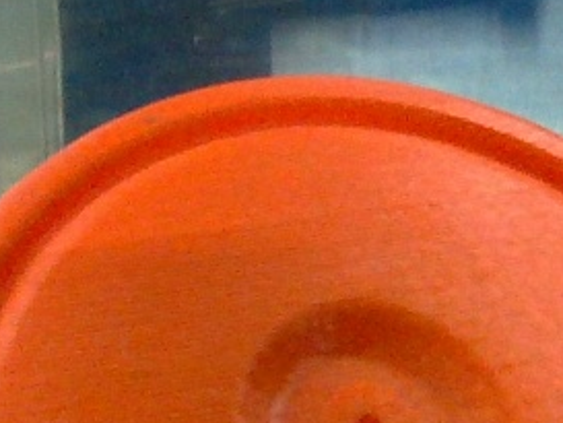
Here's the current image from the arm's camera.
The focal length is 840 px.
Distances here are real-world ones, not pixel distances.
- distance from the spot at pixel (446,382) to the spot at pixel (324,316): 1.2 cm
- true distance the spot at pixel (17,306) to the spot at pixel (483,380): 4.2 cm
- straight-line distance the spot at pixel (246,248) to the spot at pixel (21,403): 2.5 cm
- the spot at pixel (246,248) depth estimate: 7.9 cm
